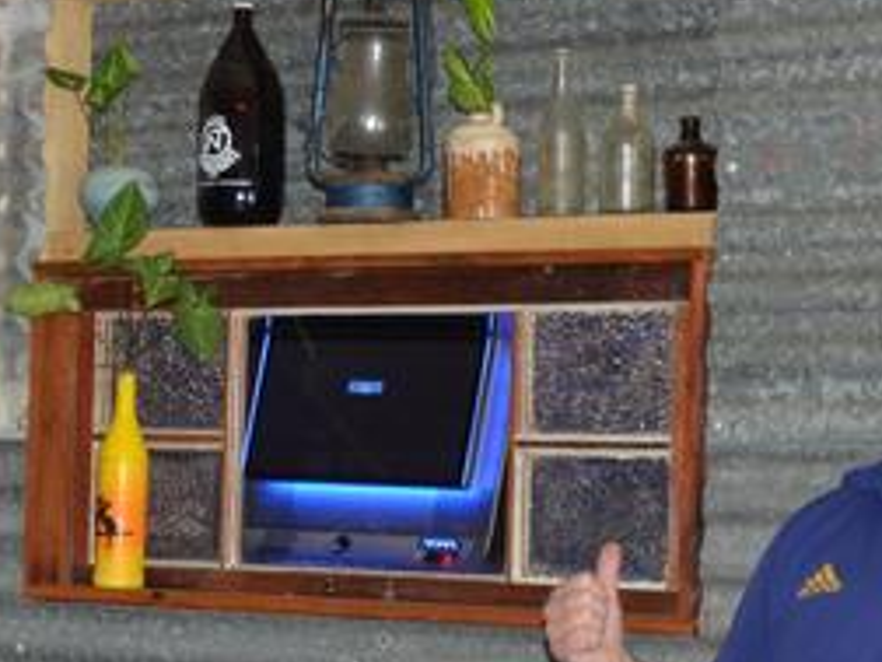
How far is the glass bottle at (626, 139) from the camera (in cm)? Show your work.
Opposite edges: (626, 81), (626, 214)
True size ≈ 20.3 cm
Size in pixels = 214 - 81 = 133 px
Focal length ≈ 3130 px
Distance = focal length × true size / size in pixels = 3130 × 20.3 / 133 = 477.7 cm
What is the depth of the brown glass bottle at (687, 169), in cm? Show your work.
Opposite edges: (689, 114), (691, 212)
True size ≈ 14.7 cm
Size in pixels = √((691 - 689)² + (212 - 114)²) = 98 px
Distance = focal length × true size / size in pixels = 3130 × 14.7 / 98 = 469.5 cm
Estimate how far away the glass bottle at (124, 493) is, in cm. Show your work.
Opposite edges: (124, 368), (119, 592)
True size ≈ 37.9 cm
Size in pixels = √((124 - 119)² + (592 - 368)²) = 224 px
Distance = focal length × true size / size in pixels = 3130 × 37.9 / 224 = 529.6 cm
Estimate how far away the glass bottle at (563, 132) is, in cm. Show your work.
Opposite edges: (563, 47), (563, 216)
True size ≈ 26.2 cm
Size in pixels = 216 - 47 = 169 px
Distance = focal length × true size / size in pixels = 3130 × 26.2 / 169 = 485.2 cm
